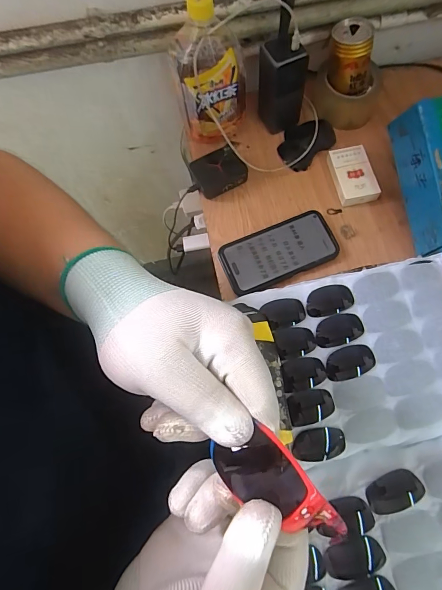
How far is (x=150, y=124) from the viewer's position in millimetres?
681

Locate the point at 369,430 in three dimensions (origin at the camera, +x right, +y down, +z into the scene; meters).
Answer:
(0.156, 0.141, 0.368)

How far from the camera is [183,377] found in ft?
0.602

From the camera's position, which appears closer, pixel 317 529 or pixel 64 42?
pixel 317 529

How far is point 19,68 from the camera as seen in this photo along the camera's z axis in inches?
20.03

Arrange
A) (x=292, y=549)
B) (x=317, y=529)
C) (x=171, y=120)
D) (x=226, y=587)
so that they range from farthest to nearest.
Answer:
(x=171, y=120)
(x=317, y=529)
(x=292, y=549)
(x=226, y=587)

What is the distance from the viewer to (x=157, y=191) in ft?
2.829

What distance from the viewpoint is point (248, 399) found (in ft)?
0.629

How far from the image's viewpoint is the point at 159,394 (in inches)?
7.31

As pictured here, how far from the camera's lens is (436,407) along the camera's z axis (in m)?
0.365

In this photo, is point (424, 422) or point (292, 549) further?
point (424, 422)

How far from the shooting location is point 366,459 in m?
0.376

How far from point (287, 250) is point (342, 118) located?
0.838 ft

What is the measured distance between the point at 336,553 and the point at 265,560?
0.827ft

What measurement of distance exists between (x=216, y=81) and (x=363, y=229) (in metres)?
0.292

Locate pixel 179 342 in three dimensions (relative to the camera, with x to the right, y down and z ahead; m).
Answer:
(-0.020, 0.024, 0.188)

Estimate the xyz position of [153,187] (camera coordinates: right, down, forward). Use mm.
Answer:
(-149, -247, 850)

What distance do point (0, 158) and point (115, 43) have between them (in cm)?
30.0

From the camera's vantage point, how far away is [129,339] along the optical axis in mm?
193

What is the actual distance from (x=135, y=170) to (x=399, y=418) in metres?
0.691

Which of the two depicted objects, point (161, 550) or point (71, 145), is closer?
point (161, 550)

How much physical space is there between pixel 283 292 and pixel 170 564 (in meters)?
0.270

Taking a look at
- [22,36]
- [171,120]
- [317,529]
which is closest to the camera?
[317,529]
